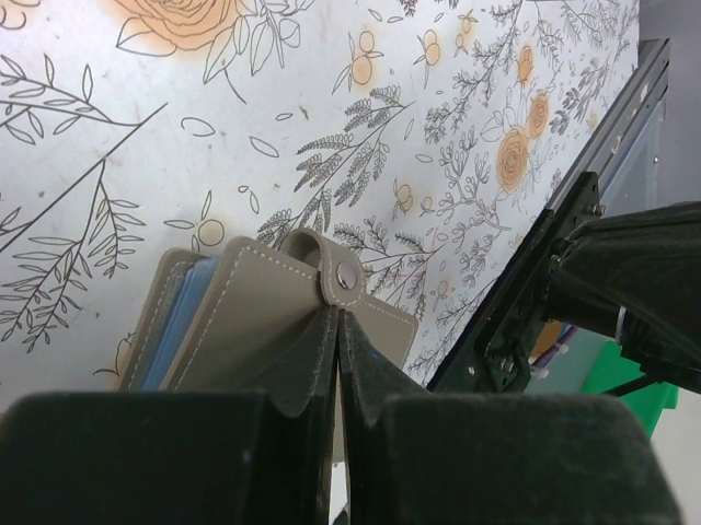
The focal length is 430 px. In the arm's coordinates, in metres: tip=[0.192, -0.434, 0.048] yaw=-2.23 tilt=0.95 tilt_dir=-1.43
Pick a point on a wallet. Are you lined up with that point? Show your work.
Wallet: at (220, 316)
Where the gripper would land if lowered straight down: (283, 297)
Error right in the image ≈ -0.041 m
Error up in the image ≈ 0.011 m, after correcting for the viewing angle (in raw pixels, the point is below the landing spot)
Image right, in the arm's axes = (cos(yaw), sin(yaw)) = (cos(-2.23), sin(-2.23)) = (-0.612, -0.790)
Image up, in the arm's axes = (-sin(yaw), cos(yaw)) = (0.790, -0.612)
Move = error right × image right + error up × image up = -0.041 × (-0.612, -0.790) + 0.011 × (0.790, -0.612) = (0.034, 0.026) m
New position = tip + move = (0.192, -0.434) + (0.034, 0.026) = (0.226, -0.408) m
Distance to move = √(0.034² + 0.026²) = 0.043 m
Lined up (within 0.02 m)? 0.043 ≥ 0.02, so no
